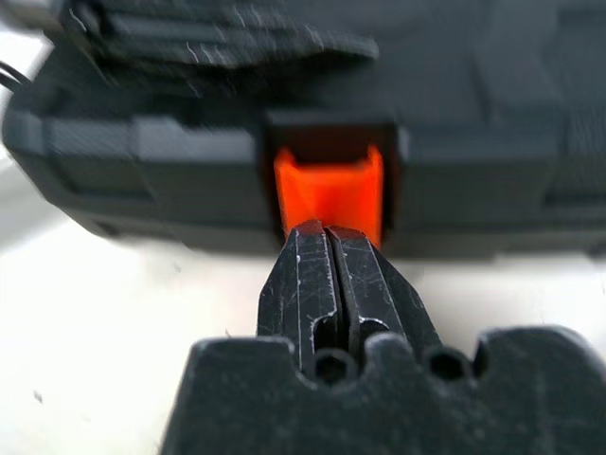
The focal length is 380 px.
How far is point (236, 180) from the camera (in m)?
0.106
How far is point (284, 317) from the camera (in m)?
0.066
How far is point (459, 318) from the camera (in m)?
0.122
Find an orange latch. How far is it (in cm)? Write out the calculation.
Position in the image: (342, 194)
Opposite edges: (278, 196), (382, 196)
Size in pixels = 382 − 278 = 104 px
Real size ≈ 3.0 cm
Depth = focal length × real size / size in pixels = 380 × 3.0 / 104 = 11.0 cm
